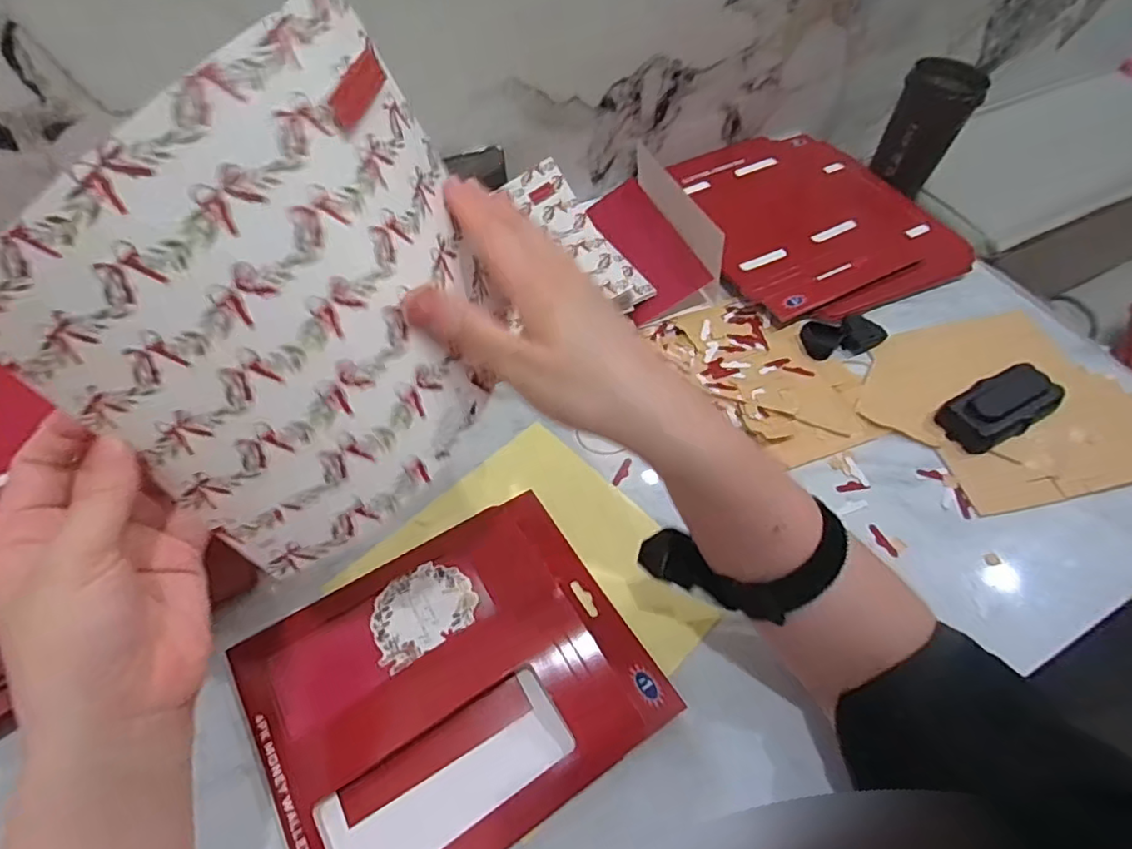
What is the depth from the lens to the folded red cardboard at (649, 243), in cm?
60.4
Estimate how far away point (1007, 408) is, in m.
0.51
